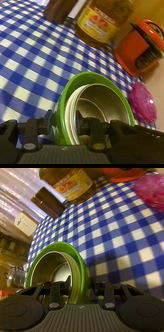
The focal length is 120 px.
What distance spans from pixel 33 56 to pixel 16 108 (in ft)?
0.505

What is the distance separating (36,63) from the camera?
0.931ft

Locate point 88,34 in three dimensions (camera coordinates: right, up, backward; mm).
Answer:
(29, 194, -460)

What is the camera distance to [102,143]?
66mm

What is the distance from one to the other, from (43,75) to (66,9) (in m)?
0.334

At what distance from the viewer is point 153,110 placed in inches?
16.96

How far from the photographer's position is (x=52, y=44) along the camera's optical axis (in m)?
0.364

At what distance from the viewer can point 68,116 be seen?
0.399 feet

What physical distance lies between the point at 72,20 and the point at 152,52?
0.434 meters

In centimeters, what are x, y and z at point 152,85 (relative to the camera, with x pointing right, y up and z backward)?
(41.3, -1.8, -60.0)

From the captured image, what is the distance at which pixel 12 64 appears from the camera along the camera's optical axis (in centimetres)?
23.9

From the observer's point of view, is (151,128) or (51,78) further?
(151,128)

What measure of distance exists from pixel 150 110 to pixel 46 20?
0.576 meters

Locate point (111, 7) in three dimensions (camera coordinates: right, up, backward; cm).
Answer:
(11.8, 27.3, -36.9)

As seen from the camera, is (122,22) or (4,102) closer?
(4,102)

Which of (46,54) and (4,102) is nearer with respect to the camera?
(4,102)

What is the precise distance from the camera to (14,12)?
1.161 ft

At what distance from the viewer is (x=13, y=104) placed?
0.196m

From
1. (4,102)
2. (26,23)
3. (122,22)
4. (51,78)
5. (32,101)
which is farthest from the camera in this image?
(122,22)

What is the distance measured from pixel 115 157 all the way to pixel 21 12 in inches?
20.66

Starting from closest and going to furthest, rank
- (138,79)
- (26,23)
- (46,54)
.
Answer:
(46,54), (26,23), (138,79)

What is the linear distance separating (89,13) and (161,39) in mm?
353

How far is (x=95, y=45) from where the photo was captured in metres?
0.500
